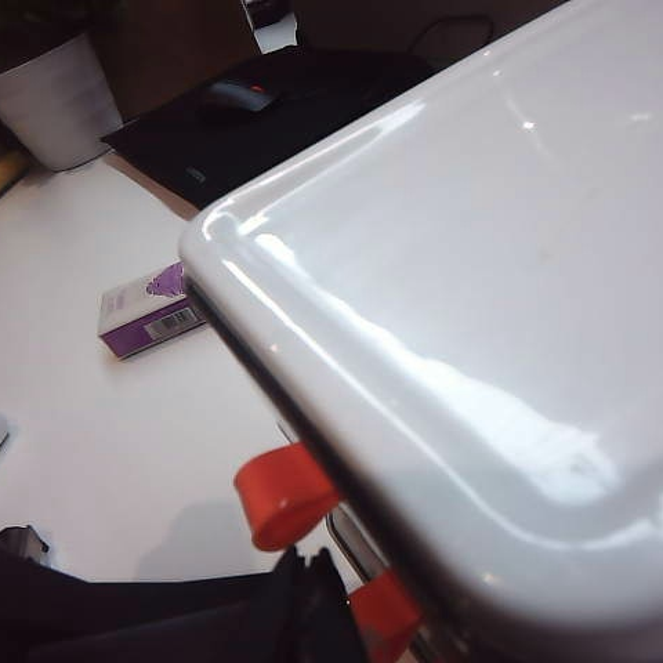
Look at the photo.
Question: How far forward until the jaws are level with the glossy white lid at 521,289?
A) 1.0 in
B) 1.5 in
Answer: A

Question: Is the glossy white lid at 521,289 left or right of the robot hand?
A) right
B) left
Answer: A

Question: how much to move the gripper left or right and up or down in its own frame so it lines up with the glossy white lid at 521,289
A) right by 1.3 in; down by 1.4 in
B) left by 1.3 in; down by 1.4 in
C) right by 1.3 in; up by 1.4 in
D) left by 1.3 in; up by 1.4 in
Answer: C

